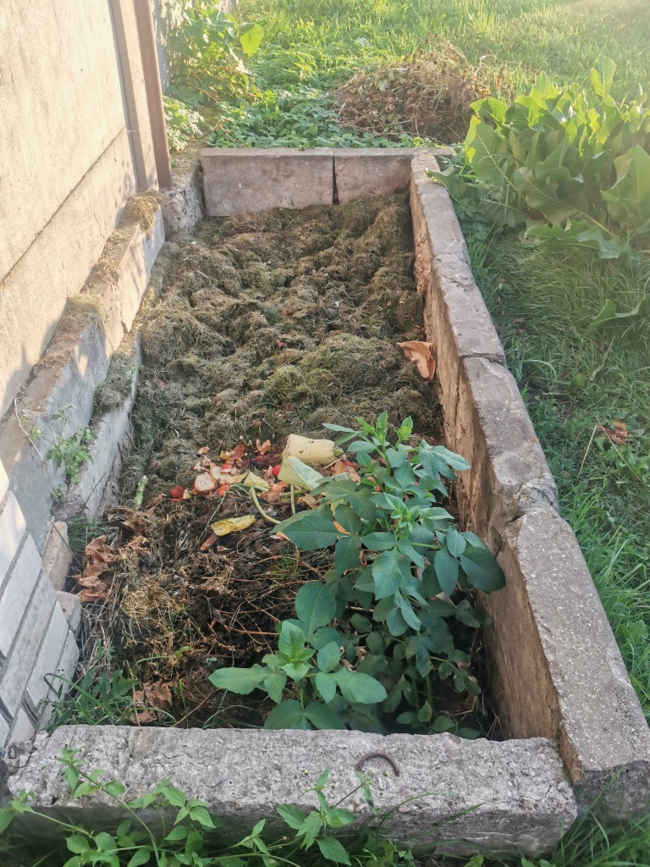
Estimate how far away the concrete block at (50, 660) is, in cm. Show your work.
Edge pixels: (63, 613), (32, 701)
True size ≈ 24.4 cm
Size in the image = √((63 − 32)² + (701 − 613)²) = 93 px
Focal length ≈ 650 px
Depth = focal length × true size / size in the image = 650 × 24.4 / 93 = 170.5 cm
